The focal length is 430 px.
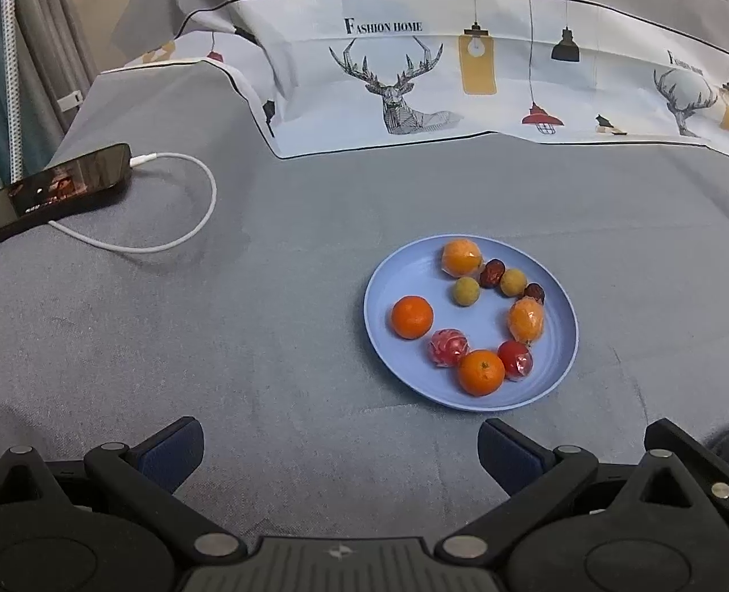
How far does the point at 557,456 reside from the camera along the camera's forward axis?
3.73 inches

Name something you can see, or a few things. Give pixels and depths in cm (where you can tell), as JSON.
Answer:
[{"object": "grey bed cover", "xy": [254, 338], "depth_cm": 34.0}, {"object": "white charging cable", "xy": [199, 227]}, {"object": "black phone", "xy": [49, 193], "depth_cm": 26.0}]

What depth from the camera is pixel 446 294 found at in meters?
0.40

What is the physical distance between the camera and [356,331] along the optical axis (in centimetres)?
37.5

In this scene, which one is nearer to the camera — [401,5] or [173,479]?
[173,479]

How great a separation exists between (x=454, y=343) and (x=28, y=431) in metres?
0.31

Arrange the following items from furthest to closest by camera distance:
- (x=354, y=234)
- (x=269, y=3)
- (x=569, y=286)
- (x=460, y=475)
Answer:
(x=269, y=3) > (x=354, y=234) > (x=569, y=286) > (x=460, y=475)

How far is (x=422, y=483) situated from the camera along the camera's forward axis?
0.29 metres

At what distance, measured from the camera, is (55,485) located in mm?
63

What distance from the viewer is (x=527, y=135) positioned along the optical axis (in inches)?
23.93

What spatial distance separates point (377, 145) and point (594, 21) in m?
0.47

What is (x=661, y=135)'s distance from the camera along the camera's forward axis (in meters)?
0.61

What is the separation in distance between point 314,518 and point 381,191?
0.39m

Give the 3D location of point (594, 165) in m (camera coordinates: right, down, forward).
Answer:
(0.355, -0.204, 0.561)

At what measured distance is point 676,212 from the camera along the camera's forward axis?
496mm

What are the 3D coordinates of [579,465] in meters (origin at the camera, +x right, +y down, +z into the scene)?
(0.051, 0.039, 0.085)

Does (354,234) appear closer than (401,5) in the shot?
Yes

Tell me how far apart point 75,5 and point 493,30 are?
0.91 metres
